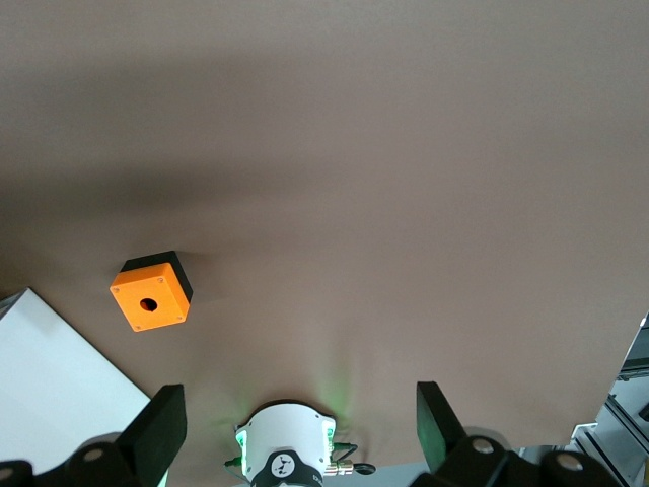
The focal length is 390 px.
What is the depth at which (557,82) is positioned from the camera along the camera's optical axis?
0.48m

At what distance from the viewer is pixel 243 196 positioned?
51.4 centimetres

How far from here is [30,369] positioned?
488 millimetres

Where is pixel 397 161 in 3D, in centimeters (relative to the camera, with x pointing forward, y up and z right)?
(51.2, 10.9, 9.2)

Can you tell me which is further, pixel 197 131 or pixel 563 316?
pixel 563 316

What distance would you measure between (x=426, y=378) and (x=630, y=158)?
479 mm

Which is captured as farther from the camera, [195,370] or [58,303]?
[195,370]

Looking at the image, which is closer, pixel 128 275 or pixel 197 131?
pixel 197 131

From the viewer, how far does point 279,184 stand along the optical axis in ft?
1.68

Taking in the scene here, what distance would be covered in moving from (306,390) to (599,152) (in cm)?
59.6

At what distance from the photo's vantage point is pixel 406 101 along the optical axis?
475 millimetres

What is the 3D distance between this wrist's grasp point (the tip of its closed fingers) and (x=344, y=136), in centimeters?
38.0

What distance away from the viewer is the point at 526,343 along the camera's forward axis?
713mm

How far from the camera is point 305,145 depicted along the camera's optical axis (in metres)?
0.49

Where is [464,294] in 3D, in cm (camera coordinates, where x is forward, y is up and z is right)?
(63.9, -8.1, 22.5)

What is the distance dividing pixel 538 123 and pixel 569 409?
0.65 m

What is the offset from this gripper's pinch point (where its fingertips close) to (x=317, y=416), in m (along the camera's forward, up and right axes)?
(0.564, -0.259, -0.006)

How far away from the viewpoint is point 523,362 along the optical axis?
0.74 meters

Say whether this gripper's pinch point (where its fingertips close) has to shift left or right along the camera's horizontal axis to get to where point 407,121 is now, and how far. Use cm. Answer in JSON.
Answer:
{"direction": "right", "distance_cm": 11.1}

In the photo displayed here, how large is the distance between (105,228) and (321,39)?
1.193 ft

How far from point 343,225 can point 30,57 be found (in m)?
0.40

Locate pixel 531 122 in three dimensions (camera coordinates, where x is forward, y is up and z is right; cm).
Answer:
(50.3, 15.9, 26.5)

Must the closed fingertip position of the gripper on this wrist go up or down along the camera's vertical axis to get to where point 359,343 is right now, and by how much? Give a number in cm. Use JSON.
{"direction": "down", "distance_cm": 10.7}

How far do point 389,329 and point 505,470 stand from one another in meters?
0.57

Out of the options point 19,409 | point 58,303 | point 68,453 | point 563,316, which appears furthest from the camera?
point 563,316

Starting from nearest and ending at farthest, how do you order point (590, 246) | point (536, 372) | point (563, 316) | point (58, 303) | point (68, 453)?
point (68, 453) < point (58, 303) < point (590, 246) < point (563, 316) < point (536, 372)

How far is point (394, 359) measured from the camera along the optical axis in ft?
2.29
